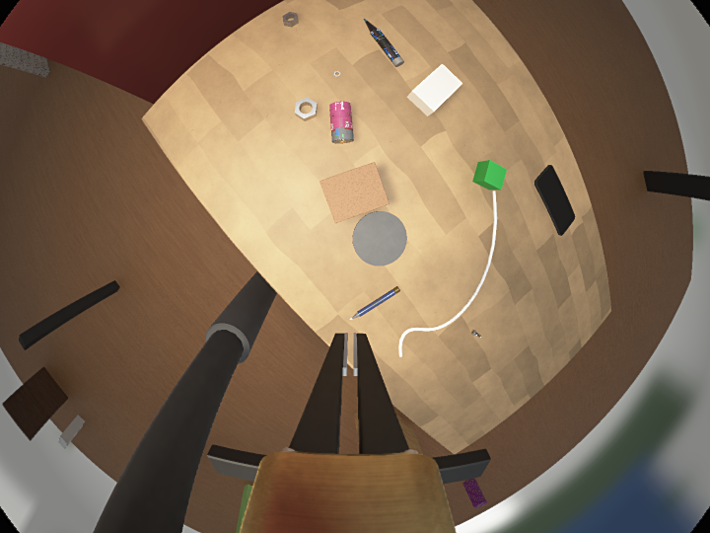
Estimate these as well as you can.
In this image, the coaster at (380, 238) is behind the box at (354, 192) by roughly 7.7 cm.
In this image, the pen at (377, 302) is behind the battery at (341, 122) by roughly 10.1 cm.
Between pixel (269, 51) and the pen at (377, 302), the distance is 47.5 cm.
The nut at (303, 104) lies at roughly 35.6 cm from the camera.
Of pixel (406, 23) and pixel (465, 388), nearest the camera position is pixel (406, 23).
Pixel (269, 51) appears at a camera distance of 33.0 cm.
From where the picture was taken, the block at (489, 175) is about 38.5 cm away.
